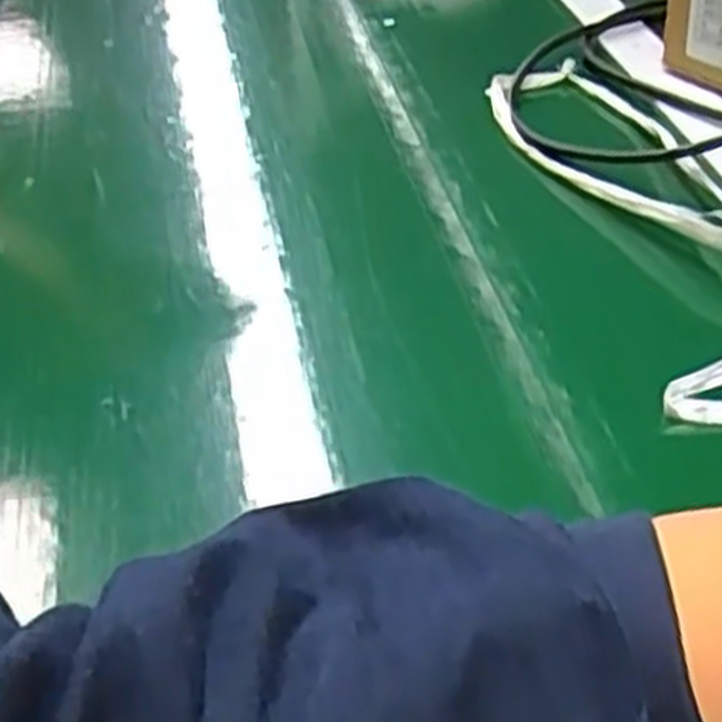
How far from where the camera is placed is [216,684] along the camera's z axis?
0.178m

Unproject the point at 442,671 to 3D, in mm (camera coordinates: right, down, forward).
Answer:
(13, 48, 177)

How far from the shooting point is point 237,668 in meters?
0.181

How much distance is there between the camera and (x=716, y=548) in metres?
0.236

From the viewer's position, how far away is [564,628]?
0.180 meters

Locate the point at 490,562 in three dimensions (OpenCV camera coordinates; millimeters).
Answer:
(22, 33, 188)

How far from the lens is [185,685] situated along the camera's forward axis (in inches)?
6.98

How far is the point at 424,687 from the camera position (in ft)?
0.577

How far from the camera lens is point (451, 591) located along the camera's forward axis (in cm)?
18.6

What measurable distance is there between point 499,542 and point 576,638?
0.067ft

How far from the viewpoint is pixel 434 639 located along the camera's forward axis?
0.591 ft

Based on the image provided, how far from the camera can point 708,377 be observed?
409mm

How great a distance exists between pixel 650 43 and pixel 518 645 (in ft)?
1.845

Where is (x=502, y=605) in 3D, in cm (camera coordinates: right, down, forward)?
(2.3, 3.9, 18.2)
